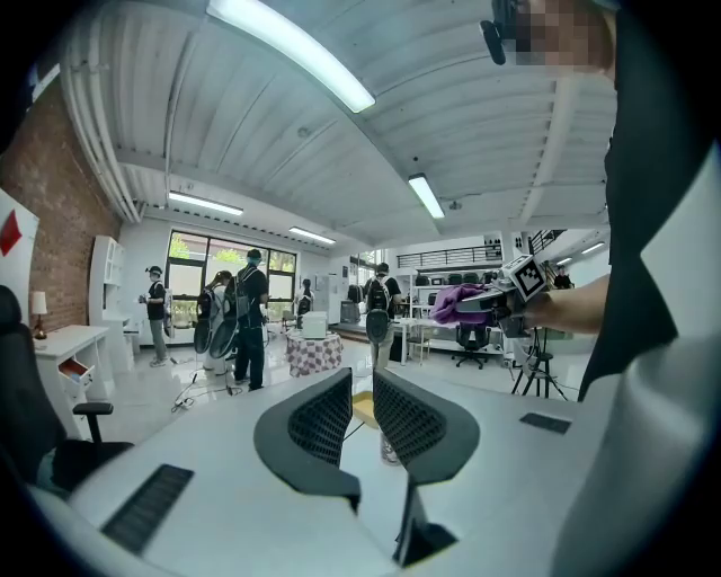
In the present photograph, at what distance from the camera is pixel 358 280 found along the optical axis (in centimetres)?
652.9

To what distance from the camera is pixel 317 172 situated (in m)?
2.18

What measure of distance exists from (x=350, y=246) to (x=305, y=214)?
2.44 m

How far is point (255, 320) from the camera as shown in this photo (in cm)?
173.1

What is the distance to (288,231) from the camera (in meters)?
4.44

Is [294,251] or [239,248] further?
[294,251]

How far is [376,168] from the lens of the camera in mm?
2100

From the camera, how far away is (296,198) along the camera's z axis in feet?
9.23

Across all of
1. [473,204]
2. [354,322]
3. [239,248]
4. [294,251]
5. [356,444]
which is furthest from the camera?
[354,322]

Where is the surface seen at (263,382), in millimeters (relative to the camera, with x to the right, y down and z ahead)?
(-1400, 1355, 2031)

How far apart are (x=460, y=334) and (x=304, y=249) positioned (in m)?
4.85

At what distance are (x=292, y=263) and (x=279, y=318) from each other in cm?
183.5

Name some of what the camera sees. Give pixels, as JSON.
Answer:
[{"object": "cup", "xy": [386, 449]}]

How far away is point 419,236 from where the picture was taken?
4.41m

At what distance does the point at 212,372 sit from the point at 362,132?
12.111ft

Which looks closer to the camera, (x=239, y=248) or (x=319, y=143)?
(x=319, y=143)

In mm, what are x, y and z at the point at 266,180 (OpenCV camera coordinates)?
(-1500, -1670, 2219)

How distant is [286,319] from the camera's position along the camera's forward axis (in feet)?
15.72
